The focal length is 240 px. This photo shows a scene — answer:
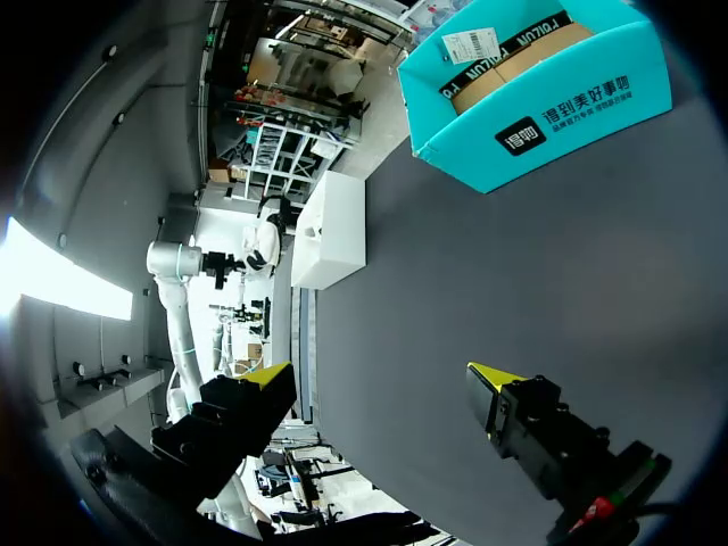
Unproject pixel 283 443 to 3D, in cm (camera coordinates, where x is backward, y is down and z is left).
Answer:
(-174.7, 155.1, 92.6)

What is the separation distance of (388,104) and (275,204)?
7.643 ft

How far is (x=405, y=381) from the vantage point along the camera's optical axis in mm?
488

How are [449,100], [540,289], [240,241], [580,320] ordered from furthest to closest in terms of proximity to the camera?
1. [240,241]
2. [449,100]
3. [540,289]
4. [580,320]

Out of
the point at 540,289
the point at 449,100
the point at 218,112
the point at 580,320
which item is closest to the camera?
the point at 580,320

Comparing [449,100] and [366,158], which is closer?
[449,100]

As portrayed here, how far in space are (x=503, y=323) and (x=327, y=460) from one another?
12.159 feet

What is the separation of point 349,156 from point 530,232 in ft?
11.507

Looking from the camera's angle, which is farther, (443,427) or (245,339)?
(245,339)

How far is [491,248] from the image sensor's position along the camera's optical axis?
0.346 meters

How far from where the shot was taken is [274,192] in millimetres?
4533

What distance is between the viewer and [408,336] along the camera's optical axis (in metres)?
0.496

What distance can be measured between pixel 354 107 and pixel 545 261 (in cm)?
407.3

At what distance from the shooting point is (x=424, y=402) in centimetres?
42.9

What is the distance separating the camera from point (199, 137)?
281.7 centimetres

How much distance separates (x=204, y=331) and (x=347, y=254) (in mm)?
4706

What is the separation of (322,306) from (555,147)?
0.959 m

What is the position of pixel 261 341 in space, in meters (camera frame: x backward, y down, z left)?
(-4.067, 1.184, 2.302)

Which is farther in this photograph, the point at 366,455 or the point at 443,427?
the point at 366,455

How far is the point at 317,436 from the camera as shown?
1901 mm

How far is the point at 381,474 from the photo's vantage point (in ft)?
1.661

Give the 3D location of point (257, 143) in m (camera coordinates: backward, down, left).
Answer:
(-2.846, -2.070, 1.875)

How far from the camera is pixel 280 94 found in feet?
7.862
